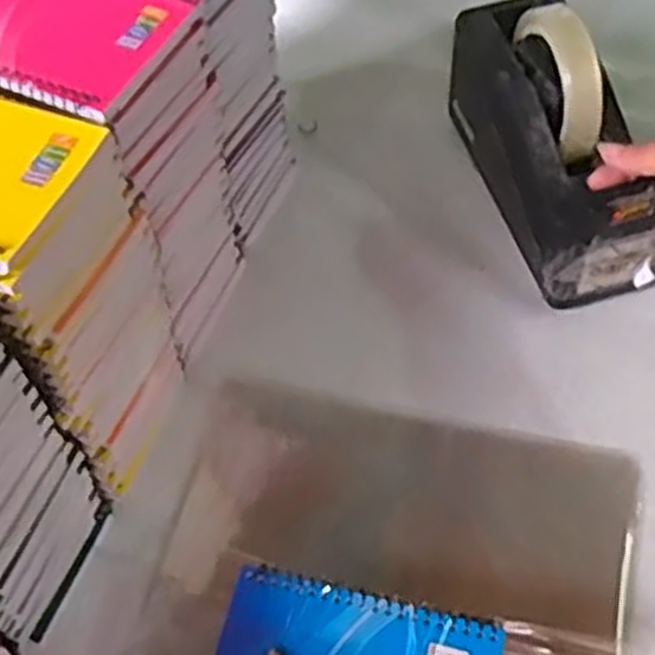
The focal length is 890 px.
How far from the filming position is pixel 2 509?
1.341ft

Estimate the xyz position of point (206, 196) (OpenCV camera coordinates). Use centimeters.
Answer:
(-7.1, -7.7, 53.0)

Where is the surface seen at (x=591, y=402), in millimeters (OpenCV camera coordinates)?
(161, 46, 535)

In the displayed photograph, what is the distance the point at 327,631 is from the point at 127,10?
1.015 ft

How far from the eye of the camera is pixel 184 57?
451 mm

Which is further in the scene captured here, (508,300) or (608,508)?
(508,300)

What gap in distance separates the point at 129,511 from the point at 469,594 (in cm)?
19.9

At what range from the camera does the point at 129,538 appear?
50.2 centimetres

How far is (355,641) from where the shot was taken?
40.9 cm

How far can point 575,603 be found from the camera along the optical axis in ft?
1.540

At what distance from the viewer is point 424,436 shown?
0.518m

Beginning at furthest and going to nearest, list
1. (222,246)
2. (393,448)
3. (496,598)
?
(222,246) → (393,448) → (496,598)

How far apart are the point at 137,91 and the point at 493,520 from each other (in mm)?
294

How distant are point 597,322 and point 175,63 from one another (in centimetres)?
30.0

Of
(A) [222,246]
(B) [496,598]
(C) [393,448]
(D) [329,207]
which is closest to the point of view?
(B) [496,598]

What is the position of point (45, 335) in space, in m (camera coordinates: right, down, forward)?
(-0.123, 0.004, 0.390)

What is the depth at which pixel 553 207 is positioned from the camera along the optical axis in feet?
1.795

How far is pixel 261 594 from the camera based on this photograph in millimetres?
422

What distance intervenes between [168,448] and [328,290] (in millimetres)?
151

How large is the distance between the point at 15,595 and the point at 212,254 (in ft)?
0.765

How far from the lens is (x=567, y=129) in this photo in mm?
547

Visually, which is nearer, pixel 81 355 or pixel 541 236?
pixel 81 355

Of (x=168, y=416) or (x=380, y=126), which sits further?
(x=380, y=126)
